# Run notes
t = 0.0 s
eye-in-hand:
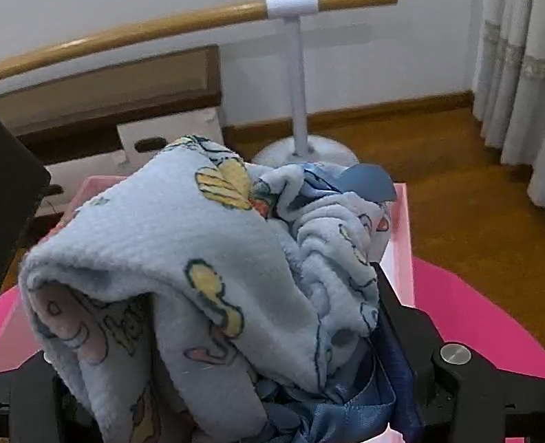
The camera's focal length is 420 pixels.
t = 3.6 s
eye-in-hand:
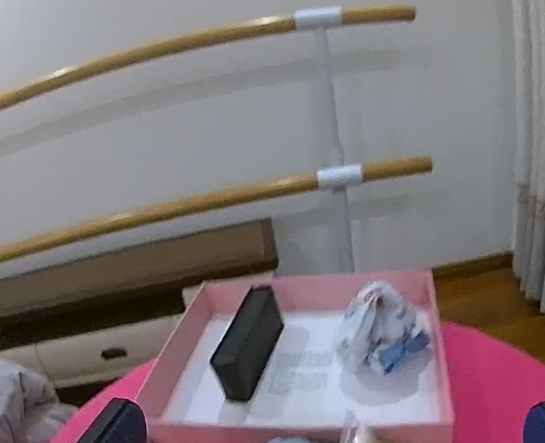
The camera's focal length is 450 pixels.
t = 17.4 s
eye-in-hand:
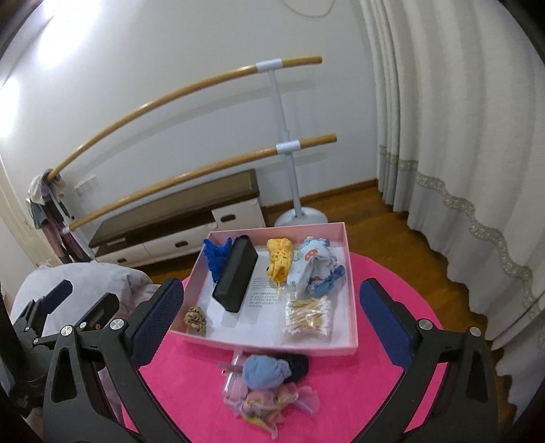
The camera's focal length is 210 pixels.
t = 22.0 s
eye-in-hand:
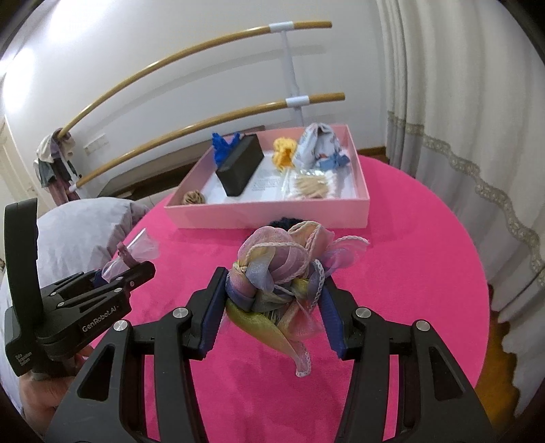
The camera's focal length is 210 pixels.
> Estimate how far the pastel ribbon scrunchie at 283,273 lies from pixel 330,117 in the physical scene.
167.3 centimeters
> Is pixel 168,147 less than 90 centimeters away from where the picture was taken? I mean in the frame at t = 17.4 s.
no
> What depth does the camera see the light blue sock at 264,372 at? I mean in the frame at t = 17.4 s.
20.8 centimeters
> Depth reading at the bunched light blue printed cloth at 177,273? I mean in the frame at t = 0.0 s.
6.3 centimeters
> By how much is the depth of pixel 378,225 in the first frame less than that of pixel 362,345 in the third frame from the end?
30.2 centimeters
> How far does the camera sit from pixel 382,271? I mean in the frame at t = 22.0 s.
20.5 centimeters
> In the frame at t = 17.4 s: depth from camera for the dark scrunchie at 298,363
23.9 centimeters
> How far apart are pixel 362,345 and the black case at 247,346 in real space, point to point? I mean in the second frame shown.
11.7 centimeters
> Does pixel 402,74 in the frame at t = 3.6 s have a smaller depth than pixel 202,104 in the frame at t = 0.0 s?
no
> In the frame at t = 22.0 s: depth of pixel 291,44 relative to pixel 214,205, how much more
79.1 centimeters
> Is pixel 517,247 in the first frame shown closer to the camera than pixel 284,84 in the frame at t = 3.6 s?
yes
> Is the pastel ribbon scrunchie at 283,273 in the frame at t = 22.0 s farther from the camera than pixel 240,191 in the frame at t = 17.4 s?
no
